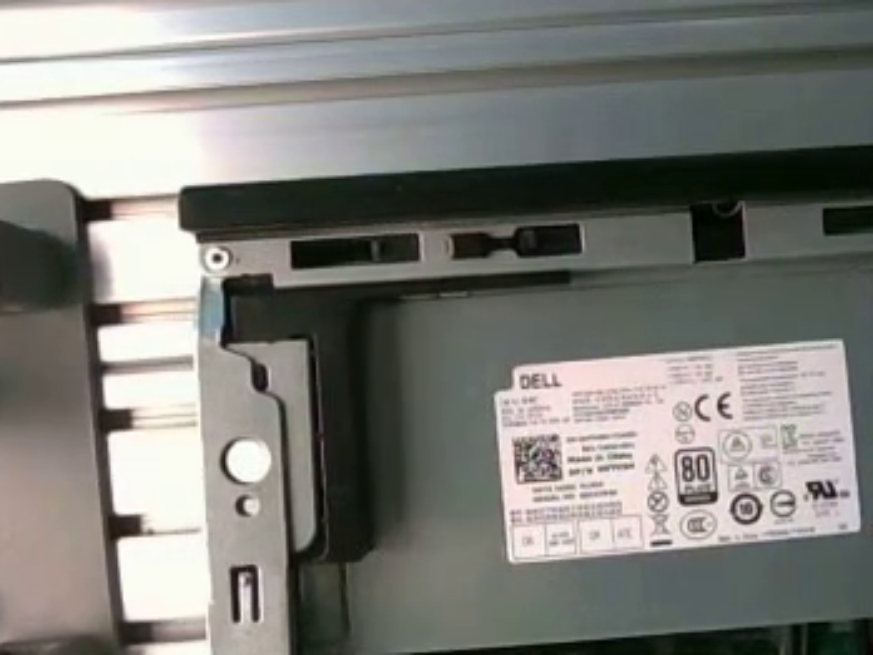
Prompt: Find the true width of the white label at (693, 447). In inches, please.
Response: About 1.6in.

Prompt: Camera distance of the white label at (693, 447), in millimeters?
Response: About 216mm.

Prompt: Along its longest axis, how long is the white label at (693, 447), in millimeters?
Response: About 77mm.

